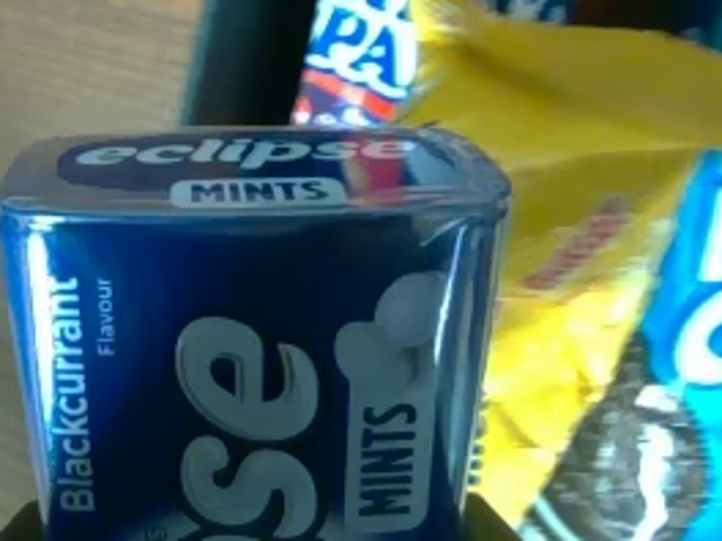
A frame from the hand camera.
(1) How far away from the viewer does the surface at (x=422, y=241) sit? (in millimetres) Reply in plain English.
Solution: The surface at (x=422, y=241) is at a depth of 65 mm.
(2) How far away from the viewer does the surface at (x=206, y=394) sit? (in millimetres) Reply in plain English.
Solution: The surface at (x=206, y=394) is at a depth of 66 mm.
(3) How far away from the viewer does the surface at (x=458, y=105) sit? (in millimetres) Reply in plain English.
Solution: The surface at (x=458, y=105) is at a depth of 139 mm.
(4) How far away from the viewer does the surface at (x=340, y=86) sit? (in millimetres) Reply in plain English.
Solution: The surface at (x=340, y=86) is at a depth of 169 mm.
